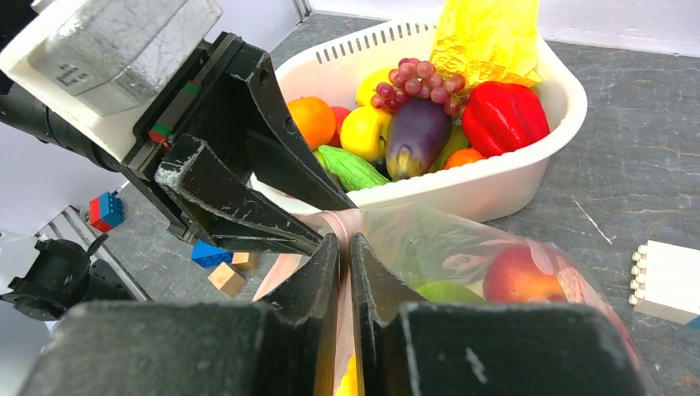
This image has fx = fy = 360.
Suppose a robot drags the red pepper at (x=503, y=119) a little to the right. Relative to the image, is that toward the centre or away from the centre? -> away from the centre
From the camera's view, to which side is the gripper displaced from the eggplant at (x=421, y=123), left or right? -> left
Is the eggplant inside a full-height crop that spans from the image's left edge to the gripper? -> no
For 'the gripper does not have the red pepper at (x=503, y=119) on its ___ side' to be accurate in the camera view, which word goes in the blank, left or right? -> left
